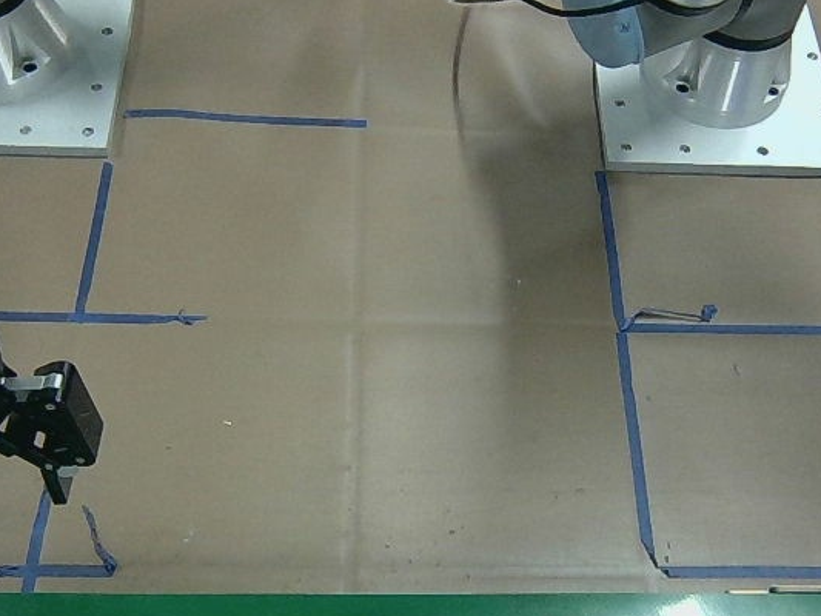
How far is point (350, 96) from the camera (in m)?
1.106
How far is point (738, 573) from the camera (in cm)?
87.2
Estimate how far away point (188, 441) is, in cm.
90.6
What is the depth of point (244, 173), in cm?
104.9
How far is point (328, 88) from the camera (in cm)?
111.1
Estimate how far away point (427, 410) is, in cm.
93.3
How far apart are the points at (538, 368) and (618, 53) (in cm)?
28.0
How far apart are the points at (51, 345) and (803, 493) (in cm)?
66.3
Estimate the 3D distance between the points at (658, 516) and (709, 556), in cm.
5.3
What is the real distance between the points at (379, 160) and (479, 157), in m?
0.101
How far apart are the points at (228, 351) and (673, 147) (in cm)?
49.4
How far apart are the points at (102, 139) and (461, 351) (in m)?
0.423
